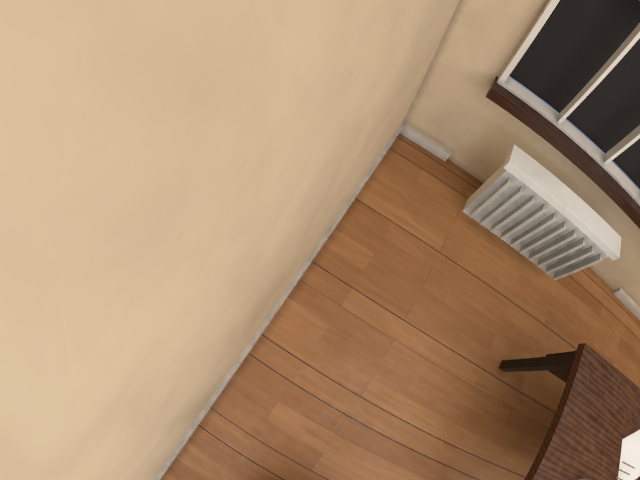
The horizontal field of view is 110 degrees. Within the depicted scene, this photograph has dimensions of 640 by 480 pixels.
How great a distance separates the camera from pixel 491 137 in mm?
1947

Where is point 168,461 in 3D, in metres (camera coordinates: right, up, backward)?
(-0.821, -1.201, -1.390)

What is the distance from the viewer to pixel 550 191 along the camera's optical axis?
1.49 metres

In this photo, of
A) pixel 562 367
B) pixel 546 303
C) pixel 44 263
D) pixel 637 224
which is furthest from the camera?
pixel 546 303

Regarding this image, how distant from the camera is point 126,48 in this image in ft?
0.57

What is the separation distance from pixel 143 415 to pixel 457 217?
215.6 centimetres

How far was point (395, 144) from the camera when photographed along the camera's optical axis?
92.41 inches

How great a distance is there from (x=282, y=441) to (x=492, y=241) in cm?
189.7

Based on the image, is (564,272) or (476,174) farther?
(476,174)

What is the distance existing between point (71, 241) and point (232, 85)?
0.22 meters

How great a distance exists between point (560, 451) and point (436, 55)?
2.19 metres

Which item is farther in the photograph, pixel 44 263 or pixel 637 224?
pixel 637 224

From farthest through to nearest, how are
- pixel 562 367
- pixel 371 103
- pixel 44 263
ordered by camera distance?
pixel 562 367, pixel 371 103, pixel 44 263

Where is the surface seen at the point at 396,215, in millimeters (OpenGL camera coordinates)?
(502, 161, -2139)

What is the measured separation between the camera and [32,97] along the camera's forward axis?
0.426 feet

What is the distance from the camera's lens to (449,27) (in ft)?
4.89

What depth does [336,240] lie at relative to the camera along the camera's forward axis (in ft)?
6.67

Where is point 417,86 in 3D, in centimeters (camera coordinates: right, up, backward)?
(60.9, 96.0, -186.4)

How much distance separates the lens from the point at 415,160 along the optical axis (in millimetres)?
2317

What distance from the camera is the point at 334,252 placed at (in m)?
2.00

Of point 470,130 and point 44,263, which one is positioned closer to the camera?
point 44,263

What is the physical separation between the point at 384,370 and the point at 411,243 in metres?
0.81

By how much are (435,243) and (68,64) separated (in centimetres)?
216.5
